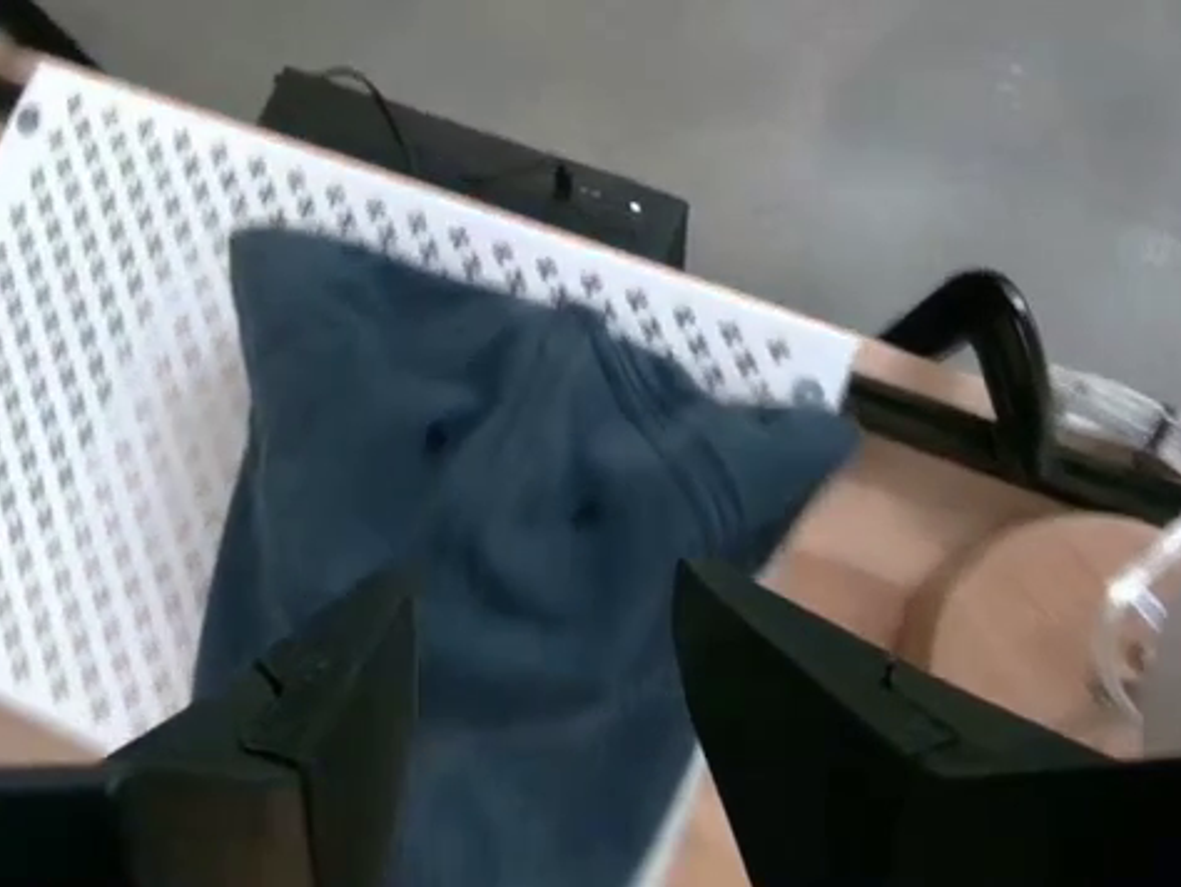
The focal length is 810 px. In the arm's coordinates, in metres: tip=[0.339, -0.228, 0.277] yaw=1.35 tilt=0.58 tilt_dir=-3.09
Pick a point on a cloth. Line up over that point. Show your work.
Cloth: pixel (484, 449)
Where the gripper would land: (590, 598)
Error right in the picture ≈ -0.029 m
Error up in the picture ≈ 0.041 m
Picture right, in the arm's axes = (cos(yaw), sin(yaw)) = (cos(1.35), sin(1.35)) = (0.219, 0.976)
Picture up, in the arm's axes = (-sin(yaw), cos(yaw)) = (-0.976, 0.219)
Move = error right * picture right + error up * picture up = -0.029 * (0.219, 0.976) + 0.041 * (-0.976, 0.219) = (-0.046, -0.019) m
New position = tip + move = (0.339, -0.228) + (-0.046, -0.019) = (0.293, -0.247) m
Distance to move = sqrt((-0.046)^2 + (-0.019)^2) = 0.050 m
Lined up before moving (within 0.02 m)? 0.050 >= 0.02, so no
